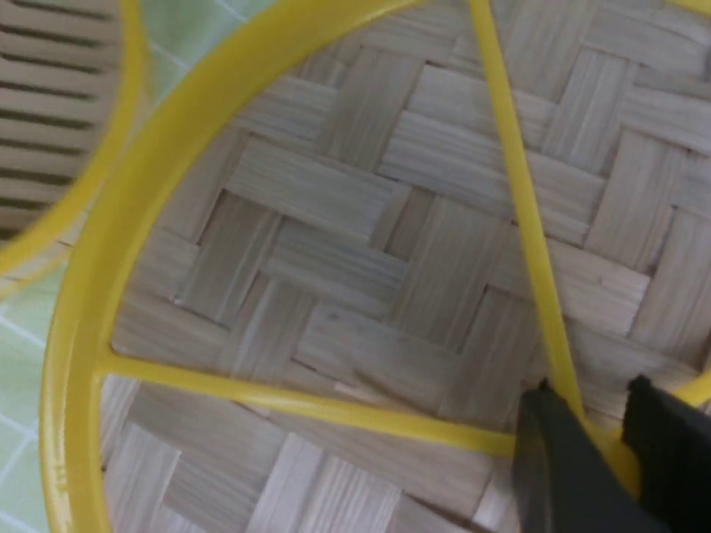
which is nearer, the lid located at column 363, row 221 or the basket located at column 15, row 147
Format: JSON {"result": "lid"}
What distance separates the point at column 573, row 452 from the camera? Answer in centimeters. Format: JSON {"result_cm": 9.2}
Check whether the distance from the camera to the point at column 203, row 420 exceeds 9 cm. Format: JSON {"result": true}
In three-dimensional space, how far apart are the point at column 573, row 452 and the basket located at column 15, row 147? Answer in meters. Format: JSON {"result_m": 0.315}
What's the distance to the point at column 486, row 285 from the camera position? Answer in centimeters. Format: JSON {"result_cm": 15.2}
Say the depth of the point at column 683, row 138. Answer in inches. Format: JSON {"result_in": 6.3}
